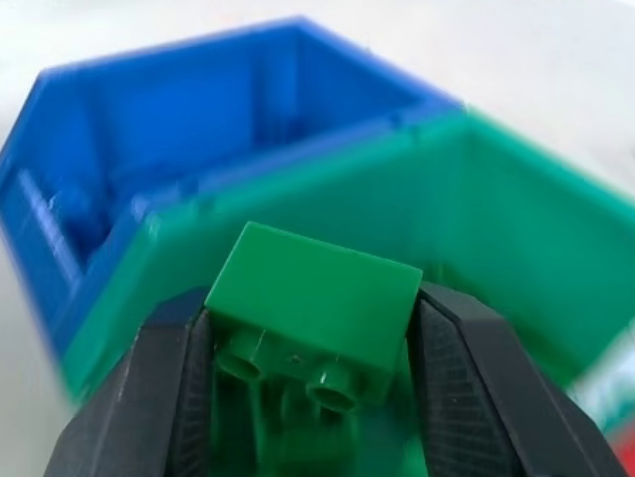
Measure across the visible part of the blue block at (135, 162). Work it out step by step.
True size ≈ 18.6 cm
Edge pixels: (8, 241), (337, 37)
Size in the image = √((337 − 8)² + (241 − 37)²) = 387 px
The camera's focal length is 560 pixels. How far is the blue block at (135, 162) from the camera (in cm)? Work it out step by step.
Distance = focal length × true size / size in the image = 560 × 18.6 / 387 = 26.9 cm
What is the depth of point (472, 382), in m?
0.07
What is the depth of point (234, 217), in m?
0.18
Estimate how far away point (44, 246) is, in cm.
21.5
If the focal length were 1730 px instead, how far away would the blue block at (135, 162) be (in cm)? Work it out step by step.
Distance = focal length × true size / size in the image = 1730 × 18.6 / 387 = 83.1 cm
